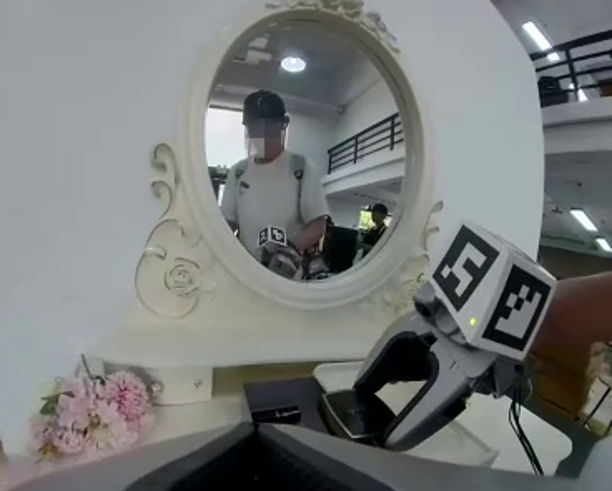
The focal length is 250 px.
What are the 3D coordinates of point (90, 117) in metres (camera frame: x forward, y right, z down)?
(0.330, -0.350, -0.247)

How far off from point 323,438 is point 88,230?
47.1 centimetres

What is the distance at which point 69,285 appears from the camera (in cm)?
32.8

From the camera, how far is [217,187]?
0.421m

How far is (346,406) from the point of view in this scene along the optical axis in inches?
8.23

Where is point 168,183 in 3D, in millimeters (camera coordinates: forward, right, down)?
(378, -218, -110)

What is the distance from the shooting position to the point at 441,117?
0.614 meters

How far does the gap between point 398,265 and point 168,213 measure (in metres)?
0.470

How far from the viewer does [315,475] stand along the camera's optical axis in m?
0.056

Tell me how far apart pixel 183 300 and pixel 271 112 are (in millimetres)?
401

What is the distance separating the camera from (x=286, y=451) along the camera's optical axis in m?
0.067

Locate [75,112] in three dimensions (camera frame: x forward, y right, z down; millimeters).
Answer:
(320, -379, -264)

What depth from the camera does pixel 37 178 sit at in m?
0.301

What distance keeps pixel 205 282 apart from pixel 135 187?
20.4 cm

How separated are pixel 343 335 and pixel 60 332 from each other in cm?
58.1

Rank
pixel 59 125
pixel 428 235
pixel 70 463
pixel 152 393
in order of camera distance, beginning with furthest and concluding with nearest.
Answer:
pixel 428 235 → pixel 59 125 → pixel 152 393 → pixel 70 463

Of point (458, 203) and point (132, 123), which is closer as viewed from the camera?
point (132, 123)

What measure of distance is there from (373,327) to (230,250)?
36.2 cm

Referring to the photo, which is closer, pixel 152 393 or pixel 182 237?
pixel 152 393

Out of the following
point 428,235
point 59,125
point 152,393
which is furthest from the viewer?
point 428,235

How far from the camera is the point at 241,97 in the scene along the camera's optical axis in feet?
1.510

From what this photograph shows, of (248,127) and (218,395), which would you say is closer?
(218,395)

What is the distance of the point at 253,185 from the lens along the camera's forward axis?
0.480m
